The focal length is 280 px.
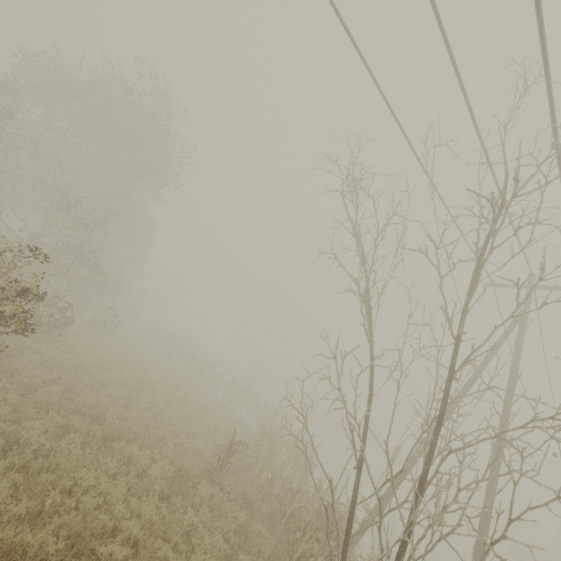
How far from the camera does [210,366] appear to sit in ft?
86.8

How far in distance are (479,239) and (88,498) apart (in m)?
9.95

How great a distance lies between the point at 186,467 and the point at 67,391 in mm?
5713

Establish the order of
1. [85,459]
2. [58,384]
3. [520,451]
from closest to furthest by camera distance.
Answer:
[520,451]
[85,459]
[58,384]

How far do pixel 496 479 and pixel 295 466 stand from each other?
7.92 m

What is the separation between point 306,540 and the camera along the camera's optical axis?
24.4 ft

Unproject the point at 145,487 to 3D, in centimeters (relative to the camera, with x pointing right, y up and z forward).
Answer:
(-357, -551, 745)

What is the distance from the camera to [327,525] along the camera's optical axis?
5.30 meters

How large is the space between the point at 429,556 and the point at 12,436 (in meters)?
20.0

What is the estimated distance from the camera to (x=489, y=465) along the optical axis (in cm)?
483

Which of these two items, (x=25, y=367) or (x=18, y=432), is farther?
(x=25, y=367)

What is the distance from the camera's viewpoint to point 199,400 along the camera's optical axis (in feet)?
58.7

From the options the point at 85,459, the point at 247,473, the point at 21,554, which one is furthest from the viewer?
the point at 247,473

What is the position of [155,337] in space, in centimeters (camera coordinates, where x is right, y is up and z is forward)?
(-1350, -611, 3031)

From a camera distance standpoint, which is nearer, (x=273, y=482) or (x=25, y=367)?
(x=273, y=482)

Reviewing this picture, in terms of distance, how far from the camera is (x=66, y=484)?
6.36 metres

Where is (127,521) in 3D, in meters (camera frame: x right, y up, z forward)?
(-3.36, -5.30, 6.16)

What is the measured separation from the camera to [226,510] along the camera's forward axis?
26.6 ft

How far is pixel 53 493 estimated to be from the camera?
598 centimetres

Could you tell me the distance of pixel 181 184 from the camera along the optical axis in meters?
23.8

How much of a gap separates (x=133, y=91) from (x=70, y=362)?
1814cm

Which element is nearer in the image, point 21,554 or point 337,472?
point 21,554
